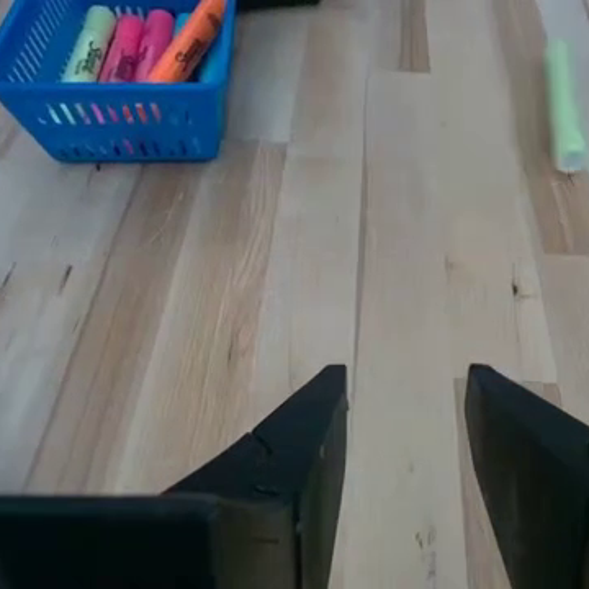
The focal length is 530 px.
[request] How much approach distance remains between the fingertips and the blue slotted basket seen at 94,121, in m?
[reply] About 0.178m
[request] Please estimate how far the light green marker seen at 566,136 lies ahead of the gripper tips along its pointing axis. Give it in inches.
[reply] About 9.2in
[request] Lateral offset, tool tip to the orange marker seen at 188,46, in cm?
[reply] 10.8cm left
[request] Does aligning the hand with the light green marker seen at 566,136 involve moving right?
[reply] Yes
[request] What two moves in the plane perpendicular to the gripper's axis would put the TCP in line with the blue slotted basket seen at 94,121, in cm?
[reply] 14.3cm left, 4.9cm up
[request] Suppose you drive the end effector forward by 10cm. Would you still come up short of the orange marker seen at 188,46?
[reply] Yes
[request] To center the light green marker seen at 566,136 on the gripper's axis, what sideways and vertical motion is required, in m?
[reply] 0.112m right, 0.039m up
